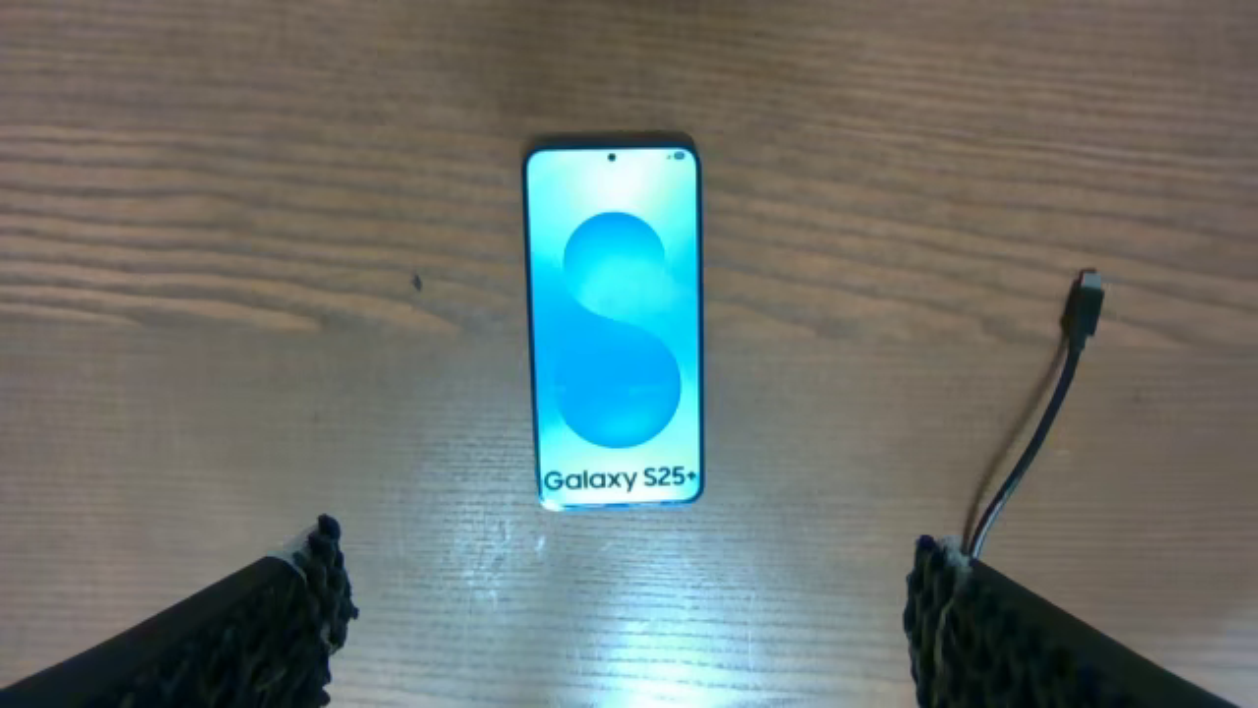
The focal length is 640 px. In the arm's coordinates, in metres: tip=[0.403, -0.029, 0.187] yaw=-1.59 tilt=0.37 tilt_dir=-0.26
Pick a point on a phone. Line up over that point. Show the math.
Phone: at (614, 203)
Where the gripper would land: (592, 391)
Offset right in the image: about 0.009 m
Offset up in the image: about 0.080 m
Image right, in the arm's axes = (cos(yaw), sin(yaw)) = (cos(-1.59), sin(-1.59)) = (-0.019, -1.000)
Image up, in the arm's axes = (-sin(yaw), cos(yaw)) = (1.000, -0.019)
Move = offset right * image right + offset up * image up = 0.009 * (-0.019, -1.000) + 0.080 * (1.000, -0.019) = (0.080, -0.011) m
Goal = tip + move = (0.403, -0.029) + (0.080, -0.011) = (0.483, -0.040) m
Distance to move = sqrt(0.080^2 + (-0.011)^2) = 0.081 m
Already lined up (within 0.02 m)? 0.081 >= 0.02, so no
